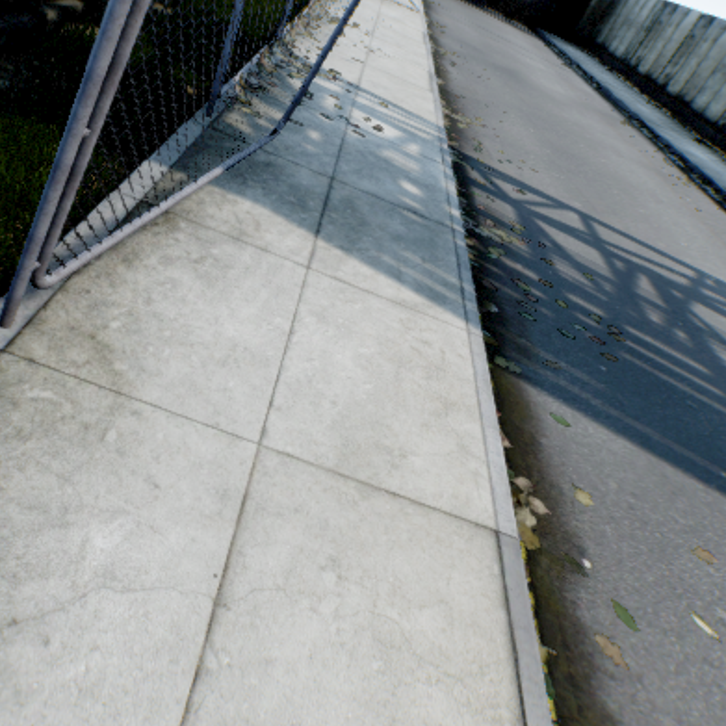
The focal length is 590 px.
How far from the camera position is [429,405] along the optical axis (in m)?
3.82

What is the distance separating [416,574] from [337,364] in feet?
4.48

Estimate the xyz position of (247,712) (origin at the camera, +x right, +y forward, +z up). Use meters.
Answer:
(-0.41, 2.12, -1.20)

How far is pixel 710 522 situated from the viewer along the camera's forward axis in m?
4.54

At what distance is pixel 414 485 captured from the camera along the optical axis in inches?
128

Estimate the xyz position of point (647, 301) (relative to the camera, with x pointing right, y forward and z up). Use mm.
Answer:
(3359, 7428, 762)

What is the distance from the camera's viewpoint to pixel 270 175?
5348 millimetres

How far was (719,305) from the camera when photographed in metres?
8.44

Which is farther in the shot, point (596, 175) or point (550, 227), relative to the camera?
point (596, 175)

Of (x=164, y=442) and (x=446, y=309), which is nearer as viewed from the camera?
(x=164, y=442)

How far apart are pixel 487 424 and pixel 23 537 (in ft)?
8.93

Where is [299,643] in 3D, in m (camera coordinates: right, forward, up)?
(-0.26, 2.38, -1.08)

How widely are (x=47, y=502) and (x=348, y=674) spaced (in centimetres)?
136

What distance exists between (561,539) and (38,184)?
402 centimetres

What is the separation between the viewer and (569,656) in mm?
3159

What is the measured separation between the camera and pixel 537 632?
3182 millimetres

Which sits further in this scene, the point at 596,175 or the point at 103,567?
the point at 596,175

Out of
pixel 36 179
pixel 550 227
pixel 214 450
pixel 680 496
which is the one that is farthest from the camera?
pixel 550 227

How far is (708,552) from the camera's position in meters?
4.27

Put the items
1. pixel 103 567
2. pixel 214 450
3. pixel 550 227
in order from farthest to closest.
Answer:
pixel 550 227
pixel 214 450
pixel 103 567

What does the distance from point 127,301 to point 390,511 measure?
188cm

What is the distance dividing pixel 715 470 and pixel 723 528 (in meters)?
0.69

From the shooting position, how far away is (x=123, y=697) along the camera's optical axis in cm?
198
